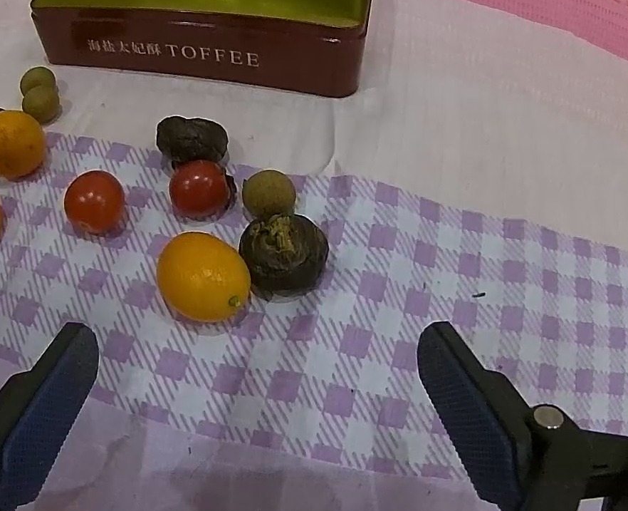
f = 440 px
Seen from the camera, of the point at (467, 497) and the open red TOFFEE tin at (204, 56) the further one is the open red TOFFEE tin at (204, 56).
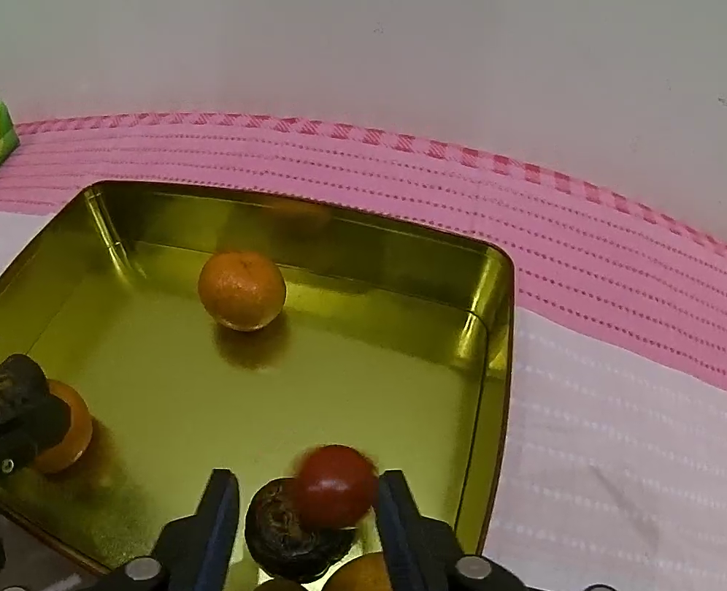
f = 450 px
Seen from the camera, of the mandarin at (241, 290) and the dark fruit at (280, 530) the further one is the mandarin.
